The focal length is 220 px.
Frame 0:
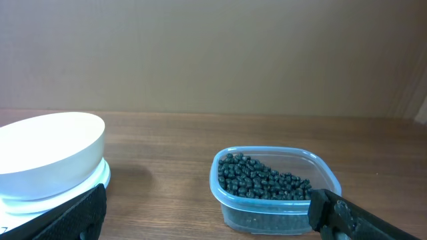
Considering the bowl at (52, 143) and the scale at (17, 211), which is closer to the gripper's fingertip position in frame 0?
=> The scale
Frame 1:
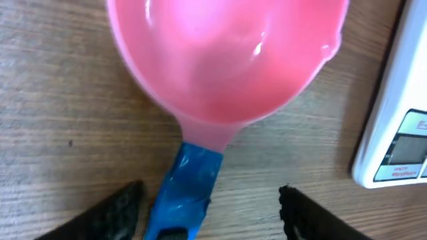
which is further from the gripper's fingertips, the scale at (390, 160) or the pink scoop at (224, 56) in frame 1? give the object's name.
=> The scale
